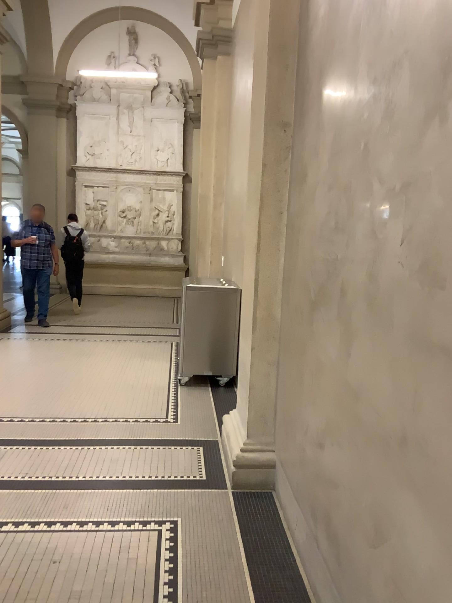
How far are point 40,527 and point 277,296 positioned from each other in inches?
69.9

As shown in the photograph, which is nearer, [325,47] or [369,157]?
[369,157]

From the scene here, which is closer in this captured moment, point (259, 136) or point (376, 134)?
point (376, 134)

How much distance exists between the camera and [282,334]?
9.97 ft

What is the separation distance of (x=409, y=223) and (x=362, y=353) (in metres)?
0.51

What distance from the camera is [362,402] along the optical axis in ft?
5.53

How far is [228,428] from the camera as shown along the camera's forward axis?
341 centimetres

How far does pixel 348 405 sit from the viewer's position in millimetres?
1827

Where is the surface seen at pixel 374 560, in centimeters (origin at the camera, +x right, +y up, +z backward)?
(45, -80, -154)

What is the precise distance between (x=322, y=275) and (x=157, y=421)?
2.31 m

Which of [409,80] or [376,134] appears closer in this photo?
[409,80]

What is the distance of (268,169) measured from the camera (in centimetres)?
289

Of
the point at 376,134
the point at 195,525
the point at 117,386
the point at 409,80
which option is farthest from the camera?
the point at 117,386

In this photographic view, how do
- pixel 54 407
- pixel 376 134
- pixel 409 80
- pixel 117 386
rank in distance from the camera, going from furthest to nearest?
pixel 117 386 → pixel 54 407 → pixel 376 134 → pixel 409 80

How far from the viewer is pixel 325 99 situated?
221 cm

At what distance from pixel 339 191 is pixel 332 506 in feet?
4.07

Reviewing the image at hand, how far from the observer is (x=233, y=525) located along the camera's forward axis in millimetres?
2646

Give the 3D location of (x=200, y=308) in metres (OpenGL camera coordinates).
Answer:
(-0.26, -0.09, -4.88)

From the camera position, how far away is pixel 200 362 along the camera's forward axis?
4.96 meters

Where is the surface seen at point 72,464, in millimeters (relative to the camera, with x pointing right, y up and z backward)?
(-993, -1059, -3240)

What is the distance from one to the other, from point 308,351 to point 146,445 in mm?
1730

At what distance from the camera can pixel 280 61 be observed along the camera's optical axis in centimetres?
283

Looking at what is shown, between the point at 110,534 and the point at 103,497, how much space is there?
379 mm
